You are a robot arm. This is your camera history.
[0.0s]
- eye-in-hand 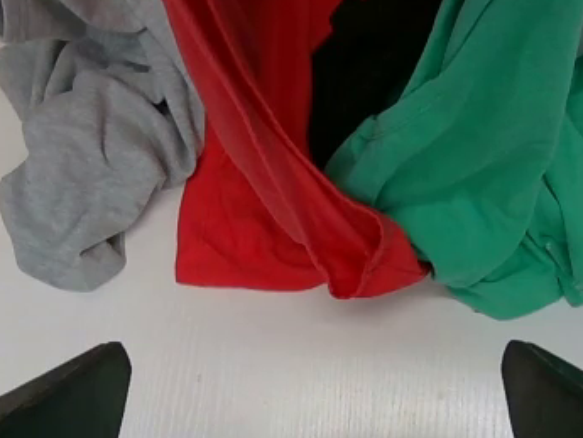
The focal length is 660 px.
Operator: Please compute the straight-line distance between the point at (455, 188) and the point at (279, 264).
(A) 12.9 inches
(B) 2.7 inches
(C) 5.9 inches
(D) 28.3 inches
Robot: C
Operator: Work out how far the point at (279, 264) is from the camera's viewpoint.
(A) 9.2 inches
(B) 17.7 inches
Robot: B
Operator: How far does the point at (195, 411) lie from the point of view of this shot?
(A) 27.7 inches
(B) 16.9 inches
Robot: B
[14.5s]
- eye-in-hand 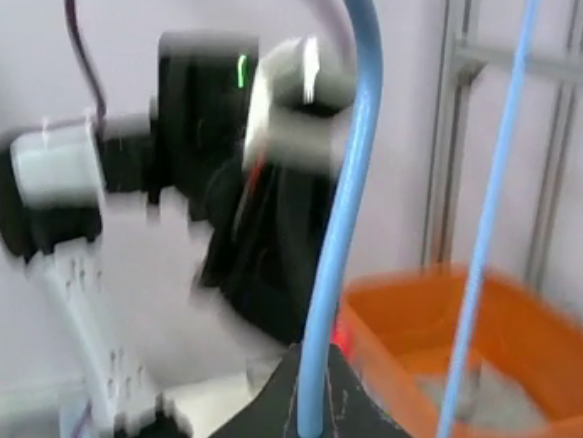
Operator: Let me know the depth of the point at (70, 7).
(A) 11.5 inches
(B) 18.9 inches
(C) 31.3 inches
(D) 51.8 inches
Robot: C
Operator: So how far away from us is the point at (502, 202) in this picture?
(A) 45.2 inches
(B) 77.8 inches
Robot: A
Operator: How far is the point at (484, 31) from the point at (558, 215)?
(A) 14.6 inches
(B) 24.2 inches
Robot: A
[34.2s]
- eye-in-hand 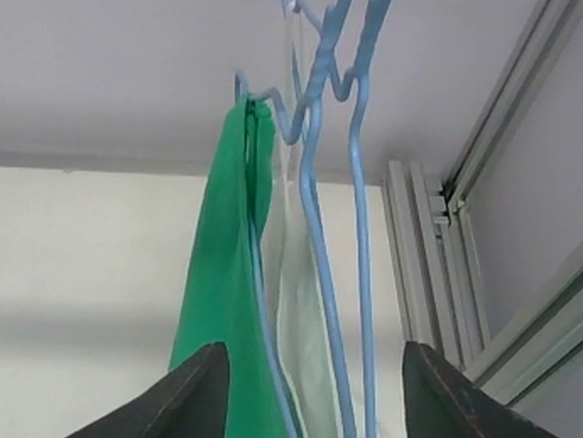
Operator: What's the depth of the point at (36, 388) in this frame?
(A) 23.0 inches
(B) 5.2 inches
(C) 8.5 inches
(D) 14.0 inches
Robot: A
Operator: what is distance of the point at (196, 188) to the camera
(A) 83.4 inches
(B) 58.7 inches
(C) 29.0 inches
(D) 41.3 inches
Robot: C
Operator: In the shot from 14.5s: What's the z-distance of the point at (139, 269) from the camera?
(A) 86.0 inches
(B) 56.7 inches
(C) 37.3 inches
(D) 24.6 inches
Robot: C
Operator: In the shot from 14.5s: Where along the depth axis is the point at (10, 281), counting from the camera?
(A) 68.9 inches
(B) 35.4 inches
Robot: B
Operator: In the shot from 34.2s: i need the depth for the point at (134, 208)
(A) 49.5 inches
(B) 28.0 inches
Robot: B
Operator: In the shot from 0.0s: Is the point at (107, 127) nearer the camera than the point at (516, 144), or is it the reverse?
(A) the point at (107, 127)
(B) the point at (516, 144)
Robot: B
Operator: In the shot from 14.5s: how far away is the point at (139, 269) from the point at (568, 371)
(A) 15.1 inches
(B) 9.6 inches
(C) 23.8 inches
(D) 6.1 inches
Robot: C
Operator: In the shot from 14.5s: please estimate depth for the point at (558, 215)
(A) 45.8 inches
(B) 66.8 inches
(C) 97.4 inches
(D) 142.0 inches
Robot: A
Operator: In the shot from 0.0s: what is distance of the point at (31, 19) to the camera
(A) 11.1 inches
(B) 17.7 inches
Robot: B
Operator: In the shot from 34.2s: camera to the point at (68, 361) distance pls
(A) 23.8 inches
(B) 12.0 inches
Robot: A
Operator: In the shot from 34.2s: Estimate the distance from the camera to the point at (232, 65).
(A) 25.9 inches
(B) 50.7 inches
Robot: A
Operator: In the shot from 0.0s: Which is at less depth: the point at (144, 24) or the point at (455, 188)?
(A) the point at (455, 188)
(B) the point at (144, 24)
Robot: A
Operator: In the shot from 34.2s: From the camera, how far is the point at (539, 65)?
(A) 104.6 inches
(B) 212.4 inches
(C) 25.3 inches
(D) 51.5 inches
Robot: C
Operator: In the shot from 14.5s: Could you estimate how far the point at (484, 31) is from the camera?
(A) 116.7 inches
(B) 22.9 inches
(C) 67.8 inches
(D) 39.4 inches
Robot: D
